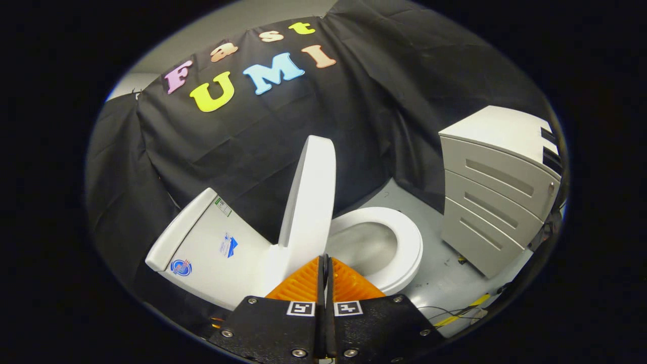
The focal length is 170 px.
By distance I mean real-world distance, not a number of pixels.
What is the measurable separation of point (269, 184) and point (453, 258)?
1225 millimetres

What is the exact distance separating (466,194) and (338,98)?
3.492ft

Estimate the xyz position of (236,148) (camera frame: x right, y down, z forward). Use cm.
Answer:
(-61.2, -30.6, 93.8)

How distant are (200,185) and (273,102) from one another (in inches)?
32.19

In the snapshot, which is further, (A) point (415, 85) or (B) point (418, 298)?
(A) point (415, 85)

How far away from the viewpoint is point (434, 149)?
938 mm

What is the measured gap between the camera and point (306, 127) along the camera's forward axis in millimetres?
1038

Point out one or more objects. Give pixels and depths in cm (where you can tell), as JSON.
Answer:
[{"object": "tank", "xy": [212, 243], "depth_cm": 32.4}, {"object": "seat", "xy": [404, 247]}, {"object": "grey drawer cabinet", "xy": [493, 201]}]

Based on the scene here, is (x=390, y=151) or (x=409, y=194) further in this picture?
(x=390, y=151)

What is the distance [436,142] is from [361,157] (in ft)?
1.928

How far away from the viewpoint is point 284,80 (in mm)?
870

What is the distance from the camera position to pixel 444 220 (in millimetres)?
552

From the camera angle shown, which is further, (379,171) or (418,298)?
(379,171)

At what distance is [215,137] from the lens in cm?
85.6

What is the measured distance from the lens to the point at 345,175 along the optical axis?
124.6cm

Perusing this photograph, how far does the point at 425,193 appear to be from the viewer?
106.2 cm

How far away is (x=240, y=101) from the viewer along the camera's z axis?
84.1 centimetres

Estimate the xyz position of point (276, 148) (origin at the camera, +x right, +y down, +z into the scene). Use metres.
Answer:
(-0.346, -0.305, 1.033)
